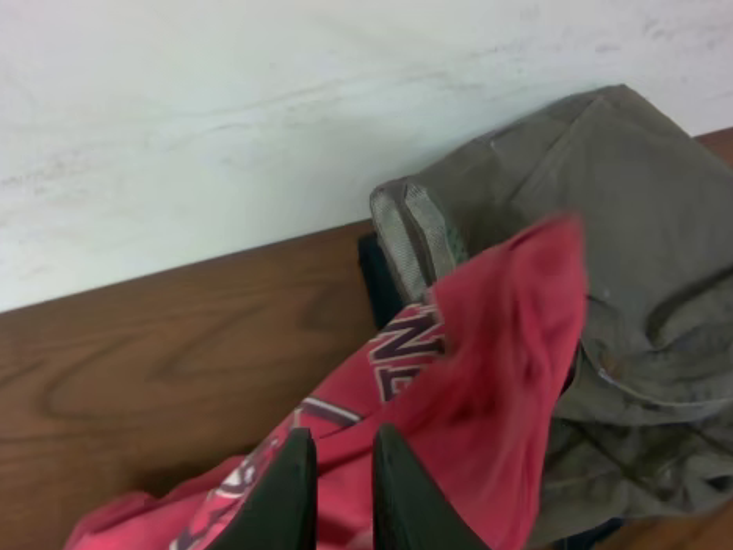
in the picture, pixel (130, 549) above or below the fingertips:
below
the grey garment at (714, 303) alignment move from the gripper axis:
right by 23.0 cm, then down by 7.1 cm
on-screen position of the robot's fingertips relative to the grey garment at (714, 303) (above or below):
below
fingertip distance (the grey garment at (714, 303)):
31.7 cm
